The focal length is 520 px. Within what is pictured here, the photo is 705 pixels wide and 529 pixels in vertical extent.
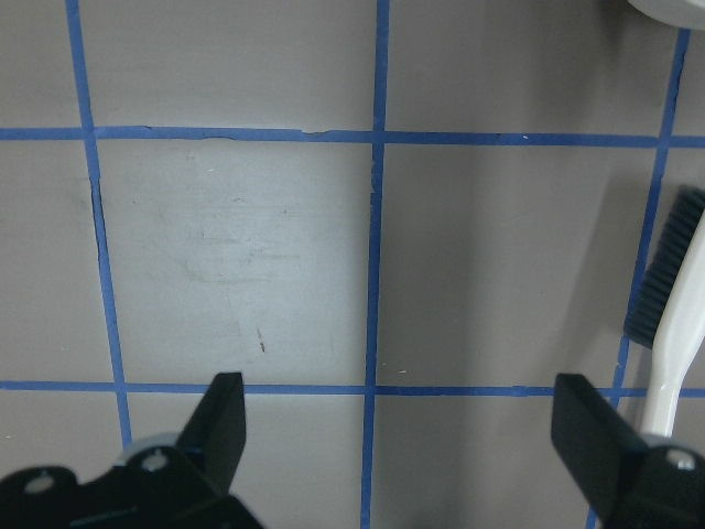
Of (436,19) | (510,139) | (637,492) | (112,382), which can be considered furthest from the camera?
(112,382)

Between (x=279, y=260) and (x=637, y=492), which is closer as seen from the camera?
(x=637, y=492)

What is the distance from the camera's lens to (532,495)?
53.1 centimetres

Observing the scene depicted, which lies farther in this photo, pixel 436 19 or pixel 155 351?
pixel 155 351

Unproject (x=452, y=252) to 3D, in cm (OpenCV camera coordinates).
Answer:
(8.1, -0.9, 45.7)

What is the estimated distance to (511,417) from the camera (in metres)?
0.505

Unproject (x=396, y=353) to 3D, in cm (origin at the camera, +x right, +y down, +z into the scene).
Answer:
(3.3, 8.4, 48.4)

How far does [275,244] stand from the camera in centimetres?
45.3

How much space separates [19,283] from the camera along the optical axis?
1.507 ft

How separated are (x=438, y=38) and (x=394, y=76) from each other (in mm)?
45

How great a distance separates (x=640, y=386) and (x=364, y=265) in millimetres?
295

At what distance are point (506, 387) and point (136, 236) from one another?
368 mm

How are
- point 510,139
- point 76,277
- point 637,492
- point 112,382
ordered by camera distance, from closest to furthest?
point 637,492 < point 510,139 < point 76,277 < point 112,382

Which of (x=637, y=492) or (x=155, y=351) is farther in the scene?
(x=155, y=351)

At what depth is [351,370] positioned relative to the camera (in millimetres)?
489

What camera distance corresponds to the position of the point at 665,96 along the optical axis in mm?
421

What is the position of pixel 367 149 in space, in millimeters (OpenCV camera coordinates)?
(5, -95, 431)

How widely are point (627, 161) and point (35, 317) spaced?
21.31 inches

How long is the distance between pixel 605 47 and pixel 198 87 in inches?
12.89

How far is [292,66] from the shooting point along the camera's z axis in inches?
16.20

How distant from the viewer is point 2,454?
509 millimetres

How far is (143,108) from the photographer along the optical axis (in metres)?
0.419

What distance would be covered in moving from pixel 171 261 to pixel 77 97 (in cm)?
15.2
